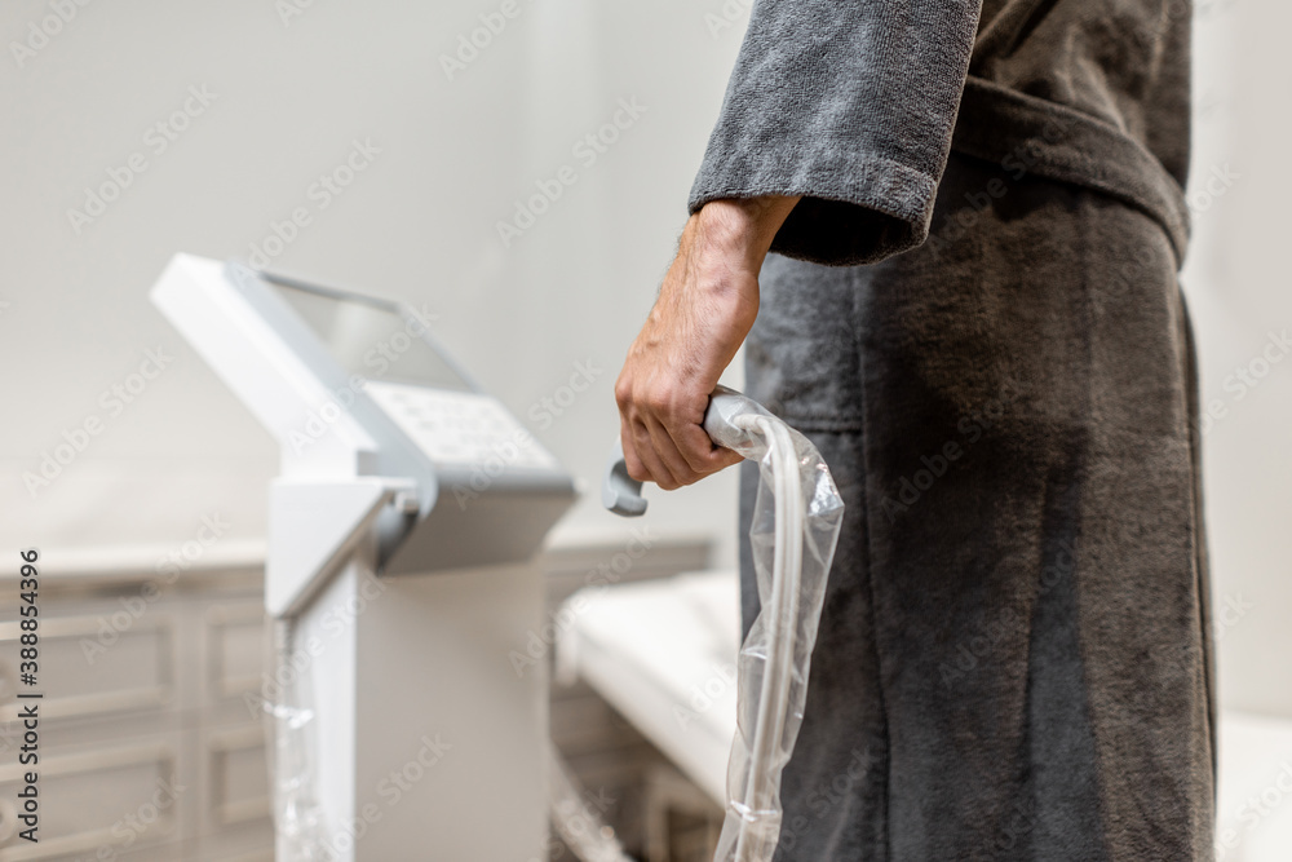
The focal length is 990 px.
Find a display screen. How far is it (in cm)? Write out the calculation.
Position in the image: (374, 339)
Edges: (270, 282), (472, 388)
Apparent span = √((472 − 270)² + (388 − 282)²) = 228 px
True span ≈ 22.4 cm
Depth = focal length × true span / apparent span = 990 × 22.4 / 228 = 97.3 cm
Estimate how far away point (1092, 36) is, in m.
0.643
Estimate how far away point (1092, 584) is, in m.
0.605
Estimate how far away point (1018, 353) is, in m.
0.625
